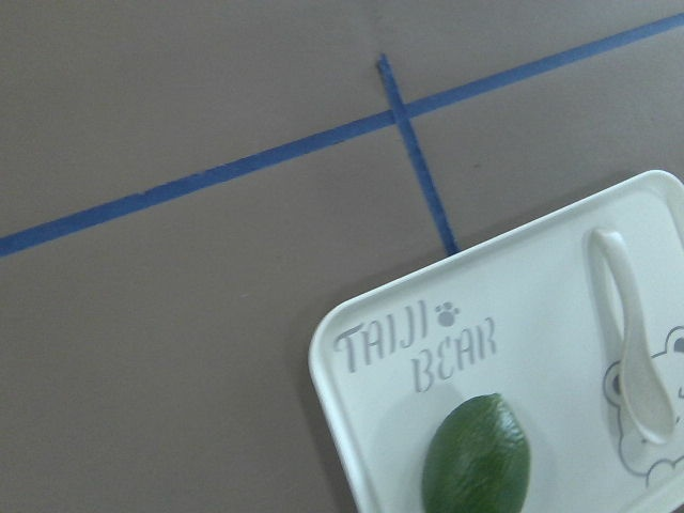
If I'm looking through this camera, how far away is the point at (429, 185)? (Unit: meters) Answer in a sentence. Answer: It's about 0.327 m away.
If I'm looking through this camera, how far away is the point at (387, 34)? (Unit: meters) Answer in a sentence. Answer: It's about 0.328 m away.
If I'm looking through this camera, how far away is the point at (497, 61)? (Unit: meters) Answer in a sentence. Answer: It's about 0.350 m away.
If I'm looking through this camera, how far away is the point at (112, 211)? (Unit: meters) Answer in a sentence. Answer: It's about 0.272 m away.
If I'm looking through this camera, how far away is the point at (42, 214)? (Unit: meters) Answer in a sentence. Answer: It's about 0.263 m away.
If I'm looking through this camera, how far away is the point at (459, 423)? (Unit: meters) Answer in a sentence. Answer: It's about 0.286 m away.
